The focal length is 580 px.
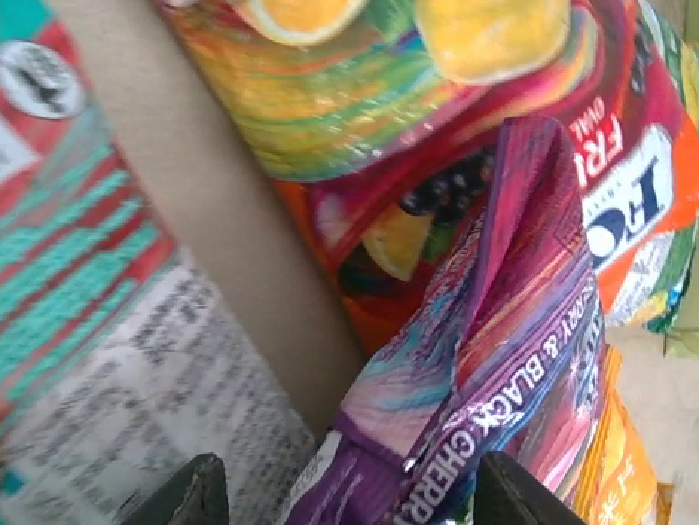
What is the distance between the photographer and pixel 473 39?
0.396 ft

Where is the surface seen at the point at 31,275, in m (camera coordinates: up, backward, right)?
(-0.002, -0.077, -0.043)

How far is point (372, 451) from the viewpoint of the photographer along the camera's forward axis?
0.290ft

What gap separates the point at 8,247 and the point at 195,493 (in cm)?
4.1

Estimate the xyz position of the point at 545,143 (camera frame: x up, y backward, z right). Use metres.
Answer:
(0.023, -0.115, 0.038)

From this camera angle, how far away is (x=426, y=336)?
0.100 meters

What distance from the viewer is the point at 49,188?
81 millimetres

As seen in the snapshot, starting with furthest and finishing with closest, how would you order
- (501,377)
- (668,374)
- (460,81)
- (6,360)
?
(668,374) > (460,81) > (501,377) > (6,360)

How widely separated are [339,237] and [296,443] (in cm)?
4.6

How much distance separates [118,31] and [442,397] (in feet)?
0.289

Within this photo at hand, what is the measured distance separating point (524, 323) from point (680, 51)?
0.180m

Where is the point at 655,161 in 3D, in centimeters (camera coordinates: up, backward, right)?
(2.9, -16.9, 8.9)

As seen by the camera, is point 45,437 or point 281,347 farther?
point 281,347

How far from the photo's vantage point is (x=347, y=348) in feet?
0.507

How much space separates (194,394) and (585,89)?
11.4 centimetres

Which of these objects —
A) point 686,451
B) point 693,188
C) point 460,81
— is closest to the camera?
point 460,81

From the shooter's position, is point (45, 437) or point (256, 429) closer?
point (45, 437)

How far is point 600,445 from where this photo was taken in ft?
0.736

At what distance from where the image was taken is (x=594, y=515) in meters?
0.227

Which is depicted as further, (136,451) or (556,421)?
(556,421)

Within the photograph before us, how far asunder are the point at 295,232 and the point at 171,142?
3.6 cm

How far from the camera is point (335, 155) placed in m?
0.121

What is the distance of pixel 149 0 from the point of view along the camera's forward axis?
0.366 ft
